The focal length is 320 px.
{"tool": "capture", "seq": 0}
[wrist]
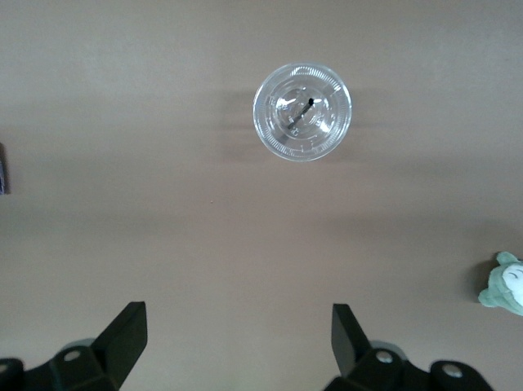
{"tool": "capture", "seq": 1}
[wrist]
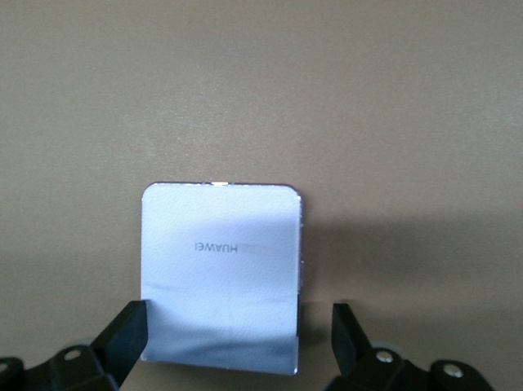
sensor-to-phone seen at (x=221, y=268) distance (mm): 140
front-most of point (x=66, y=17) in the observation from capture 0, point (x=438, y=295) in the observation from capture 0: point (x=66, y=17) in the observation from capture 0
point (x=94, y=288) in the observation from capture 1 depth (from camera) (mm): 166
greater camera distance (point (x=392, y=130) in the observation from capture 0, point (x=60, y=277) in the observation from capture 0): point (x=60, y=277) in the observation from capture 0
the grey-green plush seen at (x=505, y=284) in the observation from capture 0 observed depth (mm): 455
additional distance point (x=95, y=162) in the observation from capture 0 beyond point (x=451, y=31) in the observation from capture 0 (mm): 82
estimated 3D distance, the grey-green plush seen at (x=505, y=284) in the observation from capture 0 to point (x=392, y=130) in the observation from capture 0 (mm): 277
